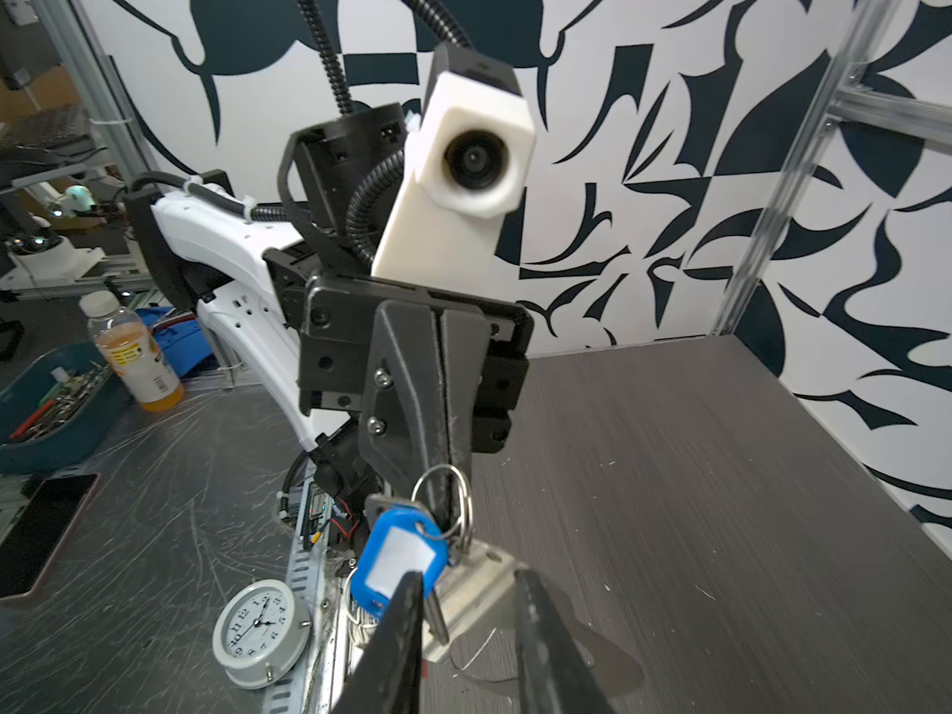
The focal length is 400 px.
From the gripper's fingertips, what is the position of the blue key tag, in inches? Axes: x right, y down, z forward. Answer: (-0.6, -0.3, 0.3)
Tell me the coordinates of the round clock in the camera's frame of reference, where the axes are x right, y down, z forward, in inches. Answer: (-8.5, 10.4, 16.3)
